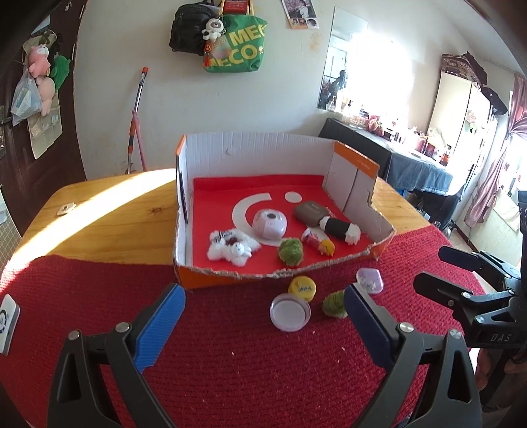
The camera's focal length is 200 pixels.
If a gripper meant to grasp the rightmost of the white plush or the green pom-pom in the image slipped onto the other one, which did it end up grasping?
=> The white plush
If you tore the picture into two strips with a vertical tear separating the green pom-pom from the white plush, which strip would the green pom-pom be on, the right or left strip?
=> Right
